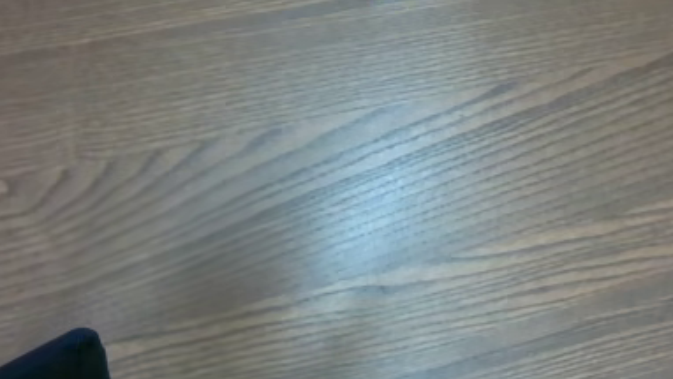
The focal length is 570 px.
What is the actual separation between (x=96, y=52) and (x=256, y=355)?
0.808 ft

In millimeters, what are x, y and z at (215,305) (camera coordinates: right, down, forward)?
(-81, 79, 407)

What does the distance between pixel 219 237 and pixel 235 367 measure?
0.292 feet

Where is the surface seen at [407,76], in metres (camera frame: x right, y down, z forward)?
(0.056, -0.088, 0.437)

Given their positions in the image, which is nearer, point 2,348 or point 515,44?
point 2,348

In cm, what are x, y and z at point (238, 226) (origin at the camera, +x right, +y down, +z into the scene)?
(-6.8, 2.6, 41.6)

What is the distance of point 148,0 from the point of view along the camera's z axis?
0.438 m

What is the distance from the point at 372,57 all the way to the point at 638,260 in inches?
10.22

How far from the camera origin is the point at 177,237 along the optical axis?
0.413 metres

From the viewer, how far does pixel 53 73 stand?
1.403 feet

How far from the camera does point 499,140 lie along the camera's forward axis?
0.433 m

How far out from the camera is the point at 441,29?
445mm

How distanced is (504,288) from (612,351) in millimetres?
95

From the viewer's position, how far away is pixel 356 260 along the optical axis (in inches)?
16.36

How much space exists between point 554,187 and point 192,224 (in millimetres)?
270

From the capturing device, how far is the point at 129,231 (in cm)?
41.3

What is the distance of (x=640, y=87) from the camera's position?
0.445m

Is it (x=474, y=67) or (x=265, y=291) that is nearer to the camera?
(x=265, y=291)

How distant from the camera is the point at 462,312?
1.354ft

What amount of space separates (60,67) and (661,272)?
0.475 meters

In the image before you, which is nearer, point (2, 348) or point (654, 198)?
point (2, 348)
